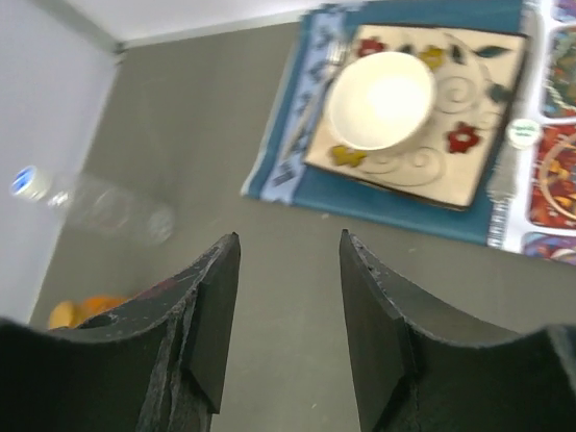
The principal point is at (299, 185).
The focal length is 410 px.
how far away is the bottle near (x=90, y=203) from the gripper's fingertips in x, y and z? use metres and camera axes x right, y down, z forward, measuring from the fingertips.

(-0.252, 0.002, 0.346)

